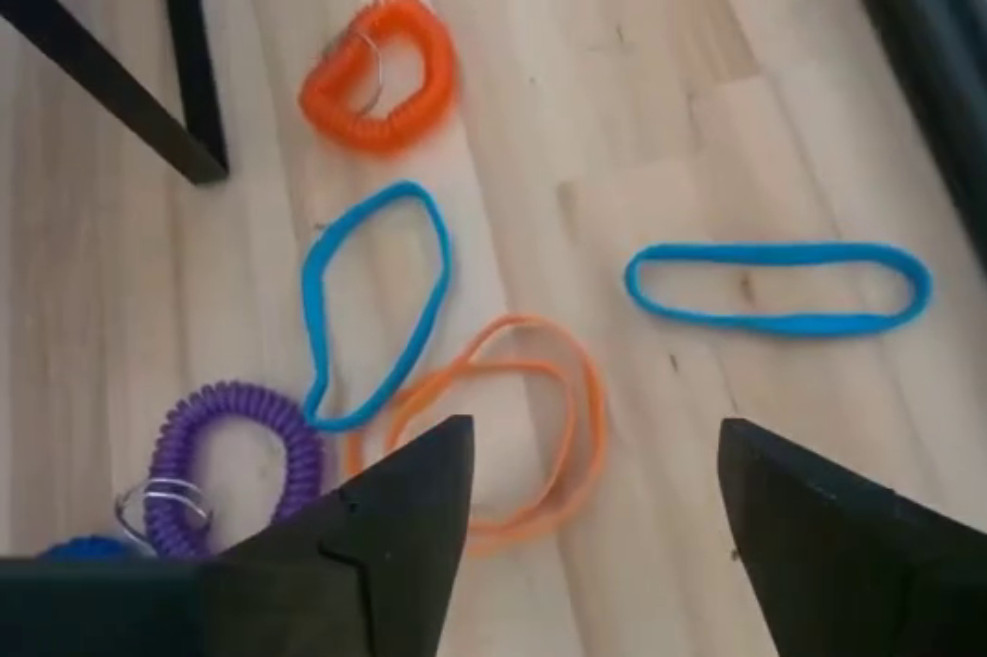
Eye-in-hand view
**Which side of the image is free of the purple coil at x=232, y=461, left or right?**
right

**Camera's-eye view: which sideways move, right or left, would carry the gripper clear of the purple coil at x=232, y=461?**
right

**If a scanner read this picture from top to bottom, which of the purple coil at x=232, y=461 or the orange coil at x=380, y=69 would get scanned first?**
the orange coil

